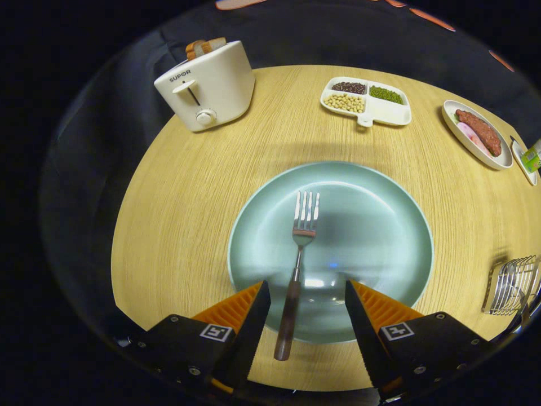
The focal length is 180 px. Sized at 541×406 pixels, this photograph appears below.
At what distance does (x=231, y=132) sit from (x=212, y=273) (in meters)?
0.258

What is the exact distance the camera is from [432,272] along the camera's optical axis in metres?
0.136

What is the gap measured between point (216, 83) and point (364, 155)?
0.255 m

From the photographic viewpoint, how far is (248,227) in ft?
0.648

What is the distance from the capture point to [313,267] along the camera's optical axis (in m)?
0.176

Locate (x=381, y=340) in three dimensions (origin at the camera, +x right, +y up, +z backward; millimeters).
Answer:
(46, -72, -49)

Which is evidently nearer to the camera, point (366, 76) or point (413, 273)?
point (413, 273)

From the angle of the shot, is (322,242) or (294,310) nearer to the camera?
(294,310)

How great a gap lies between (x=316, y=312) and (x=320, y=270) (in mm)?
53

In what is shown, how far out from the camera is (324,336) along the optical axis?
0.128 m

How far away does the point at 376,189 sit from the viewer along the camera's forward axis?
18.0 cm

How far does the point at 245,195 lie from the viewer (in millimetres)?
240

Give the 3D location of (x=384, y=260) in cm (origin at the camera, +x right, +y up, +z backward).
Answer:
(11.5, -6.9, -15.6)

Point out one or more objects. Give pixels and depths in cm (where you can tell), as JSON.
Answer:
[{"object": "toaster", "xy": [207, 84]}, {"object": "wooden table", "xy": [179, 225], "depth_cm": 25.4}, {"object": "dish", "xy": [478, 141]}, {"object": "fork", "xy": [295, 270], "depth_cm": 17.0}, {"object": "plate", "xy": [387, 225], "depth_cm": 16.7}, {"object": "wire cutlery holder", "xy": [515, 285]}]

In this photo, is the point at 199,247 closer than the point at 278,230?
No

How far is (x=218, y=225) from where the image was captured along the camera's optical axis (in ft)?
0.770

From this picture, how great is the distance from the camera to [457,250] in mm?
131

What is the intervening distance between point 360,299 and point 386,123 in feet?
0.934
